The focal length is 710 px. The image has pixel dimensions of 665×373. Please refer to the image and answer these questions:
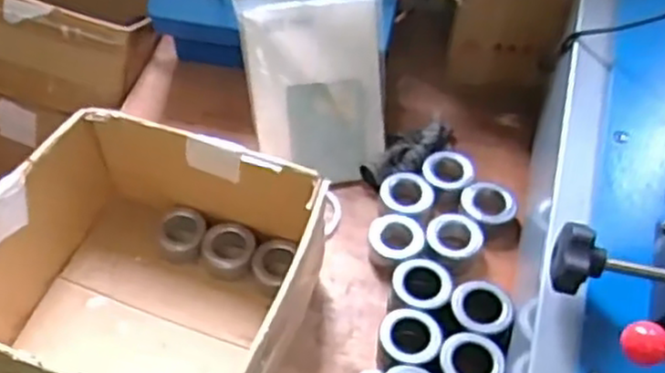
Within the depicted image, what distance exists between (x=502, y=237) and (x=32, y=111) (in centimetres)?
76.5

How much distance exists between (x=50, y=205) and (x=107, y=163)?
0.10 meters

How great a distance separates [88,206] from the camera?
89.5 cm

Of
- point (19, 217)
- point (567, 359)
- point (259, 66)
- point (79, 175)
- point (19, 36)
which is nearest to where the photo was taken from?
point (567, 359)

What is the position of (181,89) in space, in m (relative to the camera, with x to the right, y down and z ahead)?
(-0.238, -0.152, 1.110)

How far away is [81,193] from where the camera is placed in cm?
87.6

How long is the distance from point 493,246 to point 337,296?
22.2cm

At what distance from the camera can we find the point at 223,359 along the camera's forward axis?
84.6 cm

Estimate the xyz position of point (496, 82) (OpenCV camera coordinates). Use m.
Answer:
(0.240, -0.153, 1.098)

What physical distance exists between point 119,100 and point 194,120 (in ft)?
0.48

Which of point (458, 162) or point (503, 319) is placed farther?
point (458, 162)

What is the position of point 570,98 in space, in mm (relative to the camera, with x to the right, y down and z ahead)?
(254, -94, 808)

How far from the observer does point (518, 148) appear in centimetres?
107.6

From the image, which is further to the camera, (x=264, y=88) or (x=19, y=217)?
(x=264, y=88)

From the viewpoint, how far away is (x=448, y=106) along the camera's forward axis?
1101 millimetres

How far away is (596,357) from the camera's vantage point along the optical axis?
0.66 meters

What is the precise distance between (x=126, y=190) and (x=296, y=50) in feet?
0.97

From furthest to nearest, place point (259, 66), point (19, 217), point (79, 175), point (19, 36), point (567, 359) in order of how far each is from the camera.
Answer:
point (19, 36), point (259, 66), point (79, 175), point (19, 217), point (567, 359)

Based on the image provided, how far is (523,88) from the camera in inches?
43.13

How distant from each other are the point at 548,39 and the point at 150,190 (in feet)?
1.96

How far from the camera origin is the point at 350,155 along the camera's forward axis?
3.297 ft

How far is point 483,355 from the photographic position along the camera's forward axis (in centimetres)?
79.2
